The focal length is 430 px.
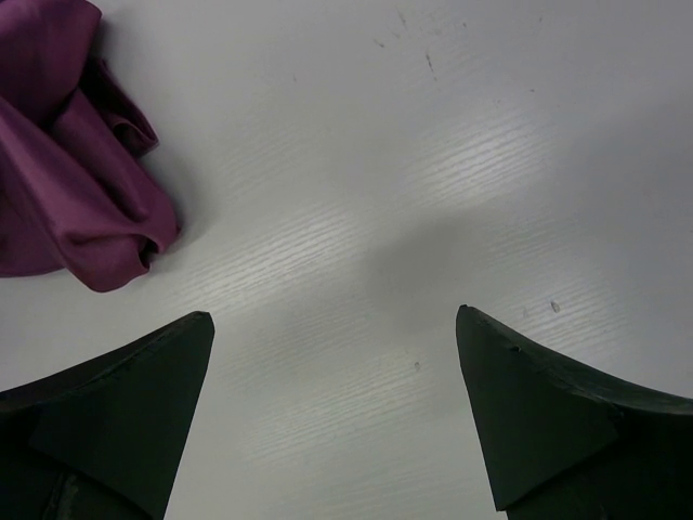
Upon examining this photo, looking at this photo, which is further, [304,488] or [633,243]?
[304,488]

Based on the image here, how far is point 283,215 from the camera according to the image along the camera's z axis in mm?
283

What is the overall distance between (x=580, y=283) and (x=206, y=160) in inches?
9.88

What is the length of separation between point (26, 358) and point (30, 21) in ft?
0.814

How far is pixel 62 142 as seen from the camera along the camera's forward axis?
256mm

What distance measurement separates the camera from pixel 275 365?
297mm

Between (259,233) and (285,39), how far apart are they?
4.92 inches

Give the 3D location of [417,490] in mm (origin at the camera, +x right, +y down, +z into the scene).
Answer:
(47, 154, 287)

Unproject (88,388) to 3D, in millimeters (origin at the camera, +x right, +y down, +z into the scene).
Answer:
(-50, 24, 82)

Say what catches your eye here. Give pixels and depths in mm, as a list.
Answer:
- napkin [65, 163]: 235 mm

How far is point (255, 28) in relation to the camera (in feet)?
0.895

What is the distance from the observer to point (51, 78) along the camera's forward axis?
25.0 centimetres

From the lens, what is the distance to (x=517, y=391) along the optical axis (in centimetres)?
9.7

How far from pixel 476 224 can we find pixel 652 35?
13.7cm

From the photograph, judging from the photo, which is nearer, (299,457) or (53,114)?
(53,114)

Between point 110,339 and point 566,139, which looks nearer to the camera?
point 566,139

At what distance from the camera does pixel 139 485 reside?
9.7 centimetres

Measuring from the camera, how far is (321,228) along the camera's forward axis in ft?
0.916
